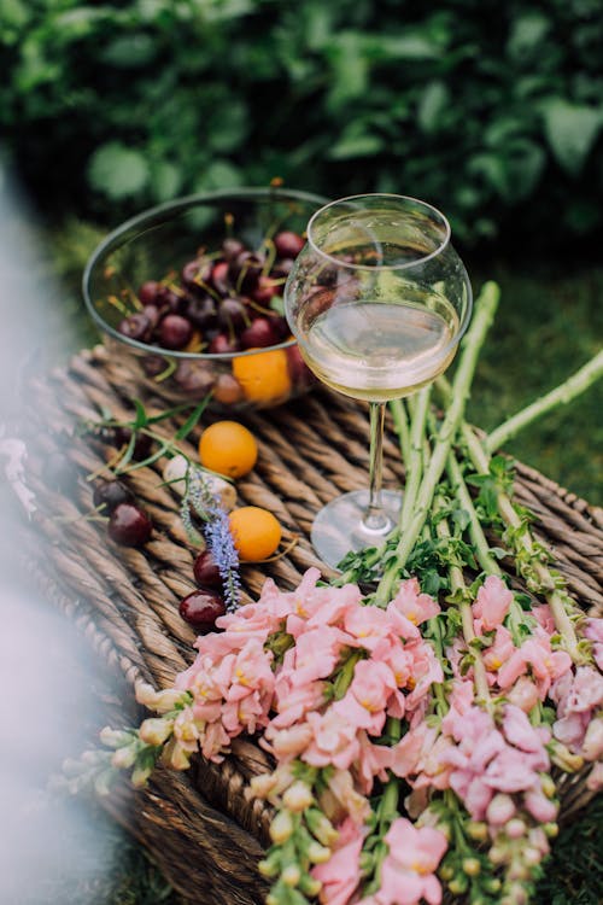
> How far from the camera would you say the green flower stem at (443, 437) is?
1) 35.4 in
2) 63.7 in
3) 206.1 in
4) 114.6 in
1
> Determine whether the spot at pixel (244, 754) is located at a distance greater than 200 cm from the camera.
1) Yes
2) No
2
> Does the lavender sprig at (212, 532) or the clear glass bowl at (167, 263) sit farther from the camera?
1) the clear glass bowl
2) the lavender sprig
1
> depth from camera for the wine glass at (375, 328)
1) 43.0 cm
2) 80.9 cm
2
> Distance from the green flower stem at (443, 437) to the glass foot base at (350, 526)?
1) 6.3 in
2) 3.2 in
2
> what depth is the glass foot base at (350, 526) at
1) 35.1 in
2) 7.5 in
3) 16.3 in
1
